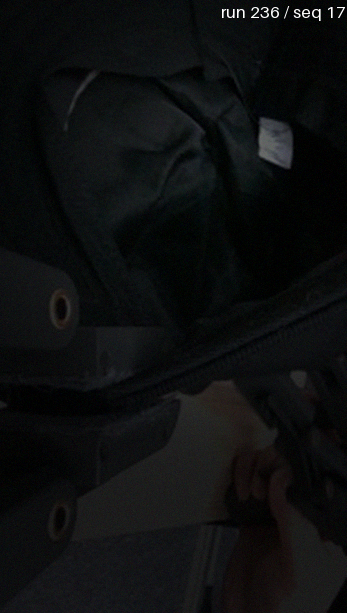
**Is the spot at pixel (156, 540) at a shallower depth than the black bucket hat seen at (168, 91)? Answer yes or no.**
No.

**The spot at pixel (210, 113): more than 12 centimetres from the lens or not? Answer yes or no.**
Yes.

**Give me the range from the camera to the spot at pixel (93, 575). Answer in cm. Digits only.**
102.6

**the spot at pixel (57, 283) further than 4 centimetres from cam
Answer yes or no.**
Yes.

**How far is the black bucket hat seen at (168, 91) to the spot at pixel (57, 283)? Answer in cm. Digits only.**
20.5

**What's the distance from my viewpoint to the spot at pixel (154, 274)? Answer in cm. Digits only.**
24.3

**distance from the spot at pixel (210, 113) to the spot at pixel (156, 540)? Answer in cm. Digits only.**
110.8

